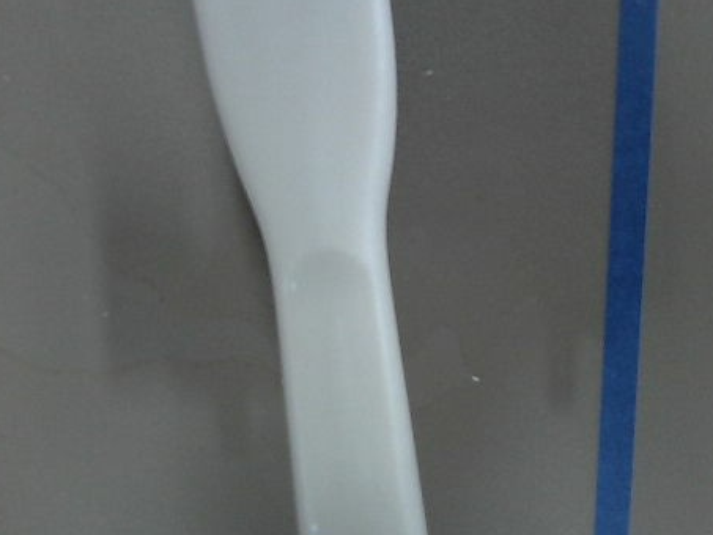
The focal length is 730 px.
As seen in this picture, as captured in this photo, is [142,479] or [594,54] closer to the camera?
[594,54]

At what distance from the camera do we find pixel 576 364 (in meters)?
0.205

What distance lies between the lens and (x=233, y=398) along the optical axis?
0.207 m

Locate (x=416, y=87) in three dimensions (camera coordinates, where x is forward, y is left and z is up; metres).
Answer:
(0.192, -0.016, 0.048)

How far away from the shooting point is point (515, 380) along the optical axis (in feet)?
0.675

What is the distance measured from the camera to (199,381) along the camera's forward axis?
207mm

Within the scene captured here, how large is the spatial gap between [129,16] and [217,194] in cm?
5.2

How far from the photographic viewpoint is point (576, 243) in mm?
199

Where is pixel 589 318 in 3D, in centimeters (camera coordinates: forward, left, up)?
(20.3, -6.5, -1.4)

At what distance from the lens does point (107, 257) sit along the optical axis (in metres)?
0.201

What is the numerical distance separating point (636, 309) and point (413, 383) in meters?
0.065

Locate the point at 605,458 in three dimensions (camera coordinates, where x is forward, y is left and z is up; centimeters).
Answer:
(21.0, -7.1, -5.4)

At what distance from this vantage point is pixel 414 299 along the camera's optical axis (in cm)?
20.2

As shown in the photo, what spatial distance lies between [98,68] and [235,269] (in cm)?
6.5

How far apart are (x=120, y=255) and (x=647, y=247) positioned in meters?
0.145

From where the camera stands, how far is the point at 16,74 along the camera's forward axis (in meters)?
0.192

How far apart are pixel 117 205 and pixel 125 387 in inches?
2.03

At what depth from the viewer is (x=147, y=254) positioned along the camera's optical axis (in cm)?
20.1

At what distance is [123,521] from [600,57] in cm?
18.6
